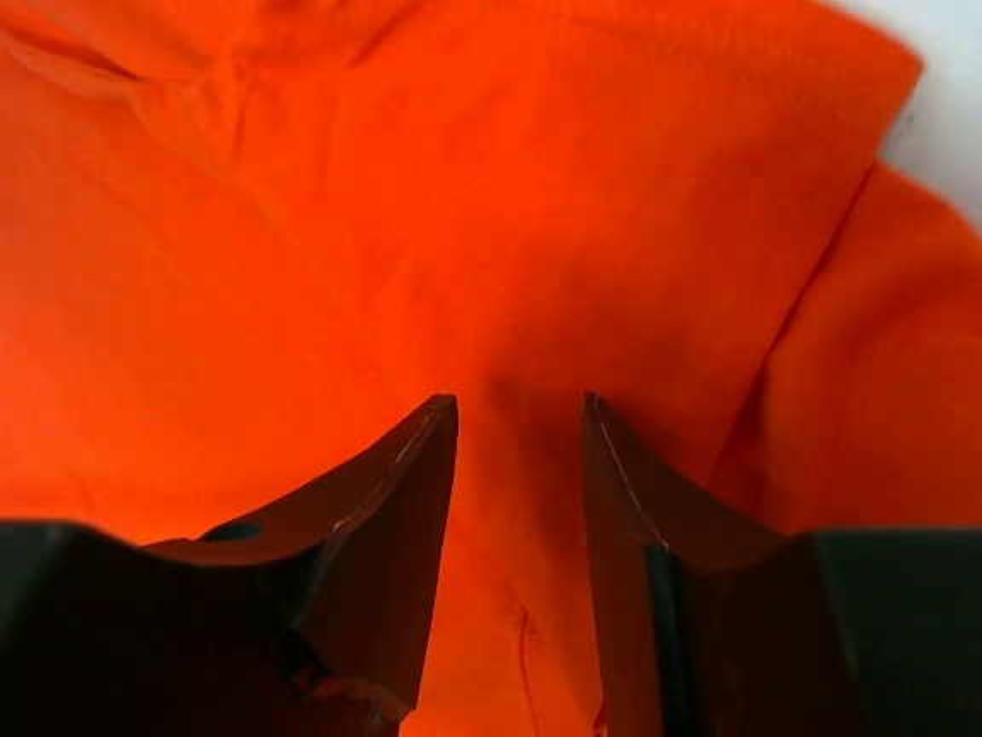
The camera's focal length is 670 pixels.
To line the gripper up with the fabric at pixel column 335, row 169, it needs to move 5.0 centimeters to the left.
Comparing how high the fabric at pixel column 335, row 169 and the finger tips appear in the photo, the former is higher.
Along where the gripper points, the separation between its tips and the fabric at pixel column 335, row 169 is 6.5 centimeters.
